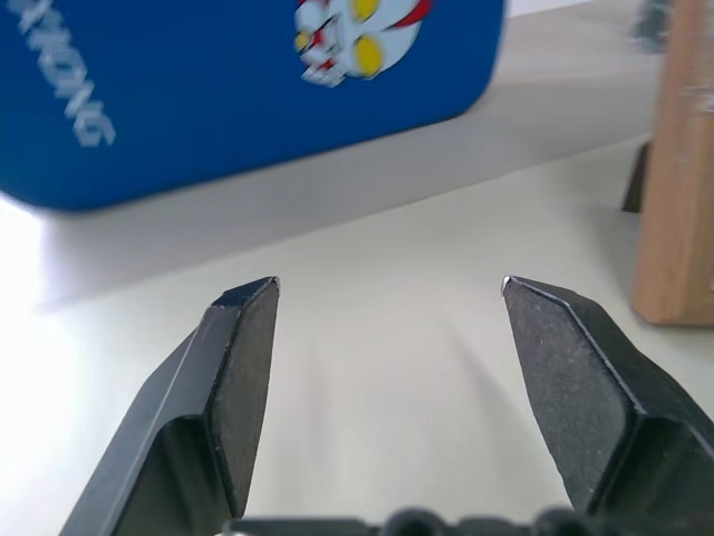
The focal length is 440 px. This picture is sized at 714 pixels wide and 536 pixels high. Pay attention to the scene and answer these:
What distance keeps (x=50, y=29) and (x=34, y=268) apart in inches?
4.46

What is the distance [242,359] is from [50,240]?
0.23m

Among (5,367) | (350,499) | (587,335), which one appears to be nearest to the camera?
(587,335)

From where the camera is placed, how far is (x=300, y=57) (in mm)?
227

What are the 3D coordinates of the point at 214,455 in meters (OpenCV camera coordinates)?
(-0.020, 0.026, 0.062)

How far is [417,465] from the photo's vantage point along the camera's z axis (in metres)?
0.12

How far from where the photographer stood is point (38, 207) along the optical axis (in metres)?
0.23

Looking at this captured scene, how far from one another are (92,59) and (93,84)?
11mm

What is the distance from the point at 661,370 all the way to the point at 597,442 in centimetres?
1.5

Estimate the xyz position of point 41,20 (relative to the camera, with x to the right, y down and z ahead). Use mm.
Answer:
(-128, -101, 177)

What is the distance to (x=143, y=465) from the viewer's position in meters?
0.06

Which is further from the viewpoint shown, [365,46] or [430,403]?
[365,46]

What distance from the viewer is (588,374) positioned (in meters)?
0.07

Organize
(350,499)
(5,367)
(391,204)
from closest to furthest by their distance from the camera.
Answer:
(350,499)
(5,367)
(391,204)

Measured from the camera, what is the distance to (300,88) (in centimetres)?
23.8

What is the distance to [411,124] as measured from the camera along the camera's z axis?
0.927 feet

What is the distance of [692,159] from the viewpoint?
5.07 inches

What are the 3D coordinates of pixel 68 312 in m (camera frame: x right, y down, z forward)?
(-0.128, 0.019, 0.193)

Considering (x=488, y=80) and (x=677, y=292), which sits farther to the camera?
(x=488, y=80)

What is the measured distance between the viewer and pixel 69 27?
0.18 meters

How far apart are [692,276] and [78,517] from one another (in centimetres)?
16.5

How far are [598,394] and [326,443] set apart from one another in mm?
87
